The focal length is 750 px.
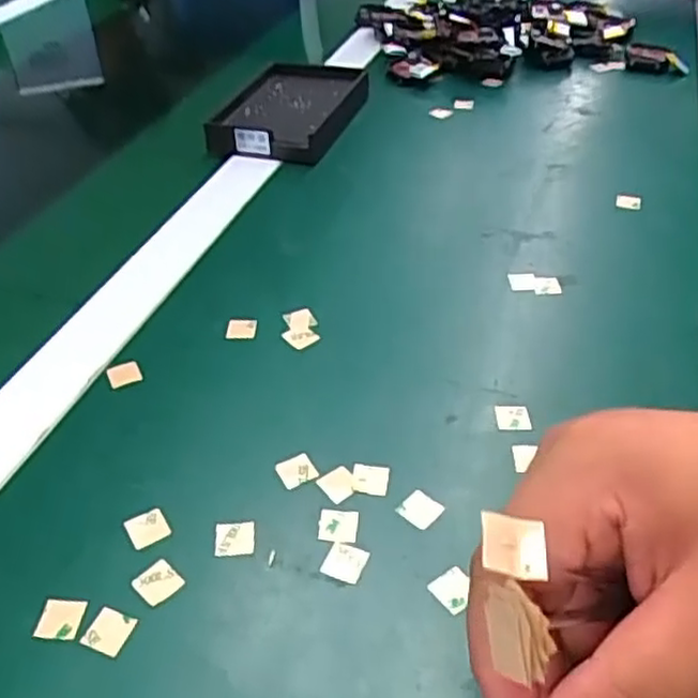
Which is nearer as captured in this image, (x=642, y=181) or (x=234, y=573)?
(x=234, y=573)

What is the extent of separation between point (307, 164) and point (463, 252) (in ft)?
0.492

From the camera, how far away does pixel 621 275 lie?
1.467 ft

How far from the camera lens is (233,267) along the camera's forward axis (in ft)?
1.469

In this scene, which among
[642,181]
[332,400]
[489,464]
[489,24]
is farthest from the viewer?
[489,24]

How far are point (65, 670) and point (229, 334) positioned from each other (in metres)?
0.190

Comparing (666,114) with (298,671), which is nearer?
(298,671)

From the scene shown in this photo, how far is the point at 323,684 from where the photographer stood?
26.0 centimetres

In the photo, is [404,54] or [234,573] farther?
[404,54]

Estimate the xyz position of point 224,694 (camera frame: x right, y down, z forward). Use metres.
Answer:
(-0.043, 0.119, 0.258)

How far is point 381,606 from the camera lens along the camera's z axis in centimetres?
28.3

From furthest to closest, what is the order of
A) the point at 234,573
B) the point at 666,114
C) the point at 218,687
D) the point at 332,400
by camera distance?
the point at 666,114, the point at 332,400, the point at 234,573, the point at 218,687

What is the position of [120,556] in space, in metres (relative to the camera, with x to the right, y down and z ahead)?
(-0.092, 0.083, 0.300)

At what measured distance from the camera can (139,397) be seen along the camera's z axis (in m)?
0.370

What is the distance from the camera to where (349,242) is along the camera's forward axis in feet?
1.618

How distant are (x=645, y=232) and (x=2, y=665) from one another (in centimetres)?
42.5

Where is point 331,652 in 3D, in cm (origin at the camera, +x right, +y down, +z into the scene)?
(-0.6, 10.9, 26.9)

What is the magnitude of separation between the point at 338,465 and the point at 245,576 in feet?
0.214

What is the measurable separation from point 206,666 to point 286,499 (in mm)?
78

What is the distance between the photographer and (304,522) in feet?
1.022

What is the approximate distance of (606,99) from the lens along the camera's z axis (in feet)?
2.125

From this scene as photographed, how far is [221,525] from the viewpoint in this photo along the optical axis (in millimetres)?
309

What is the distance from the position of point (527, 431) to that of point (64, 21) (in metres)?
0.967
